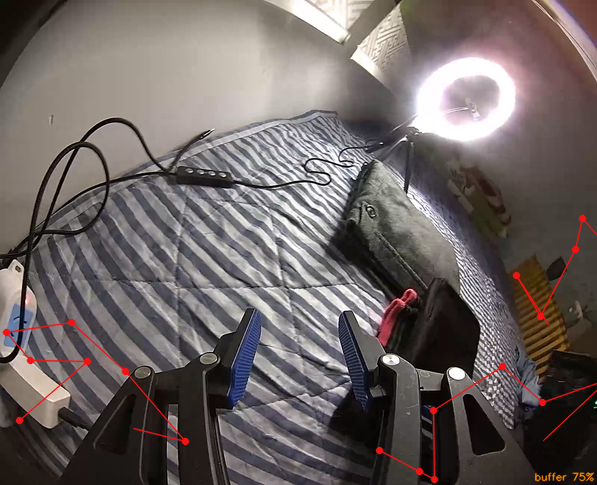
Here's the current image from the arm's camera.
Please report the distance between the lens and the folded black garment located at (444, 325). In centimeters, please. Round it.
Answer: That's 25 cm.
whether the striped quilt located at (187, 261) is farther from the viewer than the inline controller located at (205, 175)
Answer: Nope.
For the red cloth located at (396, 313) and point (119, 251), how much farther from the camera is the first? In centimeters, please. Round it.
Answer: That's about 9 cm.
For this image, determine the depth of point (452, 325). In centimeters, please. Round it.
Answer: I'd estimate 25 cm.
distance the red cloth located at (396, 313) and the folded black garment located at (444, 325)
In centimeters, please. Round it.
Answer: Roughly 8 cm in a straight line.
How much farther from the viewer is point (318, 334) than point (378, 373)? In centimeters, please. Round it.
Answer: 14 cm, approximately.
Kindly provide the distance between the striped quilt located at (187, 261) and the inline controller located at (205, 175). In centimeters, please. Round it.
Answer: 12 cm
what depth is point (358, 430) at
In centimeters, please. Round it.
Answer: Close to 16 cm.
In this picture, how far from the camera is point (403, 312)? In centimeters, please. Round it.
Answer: I'd say 26 cm.
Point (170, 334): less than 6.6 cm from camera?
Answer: Nope.
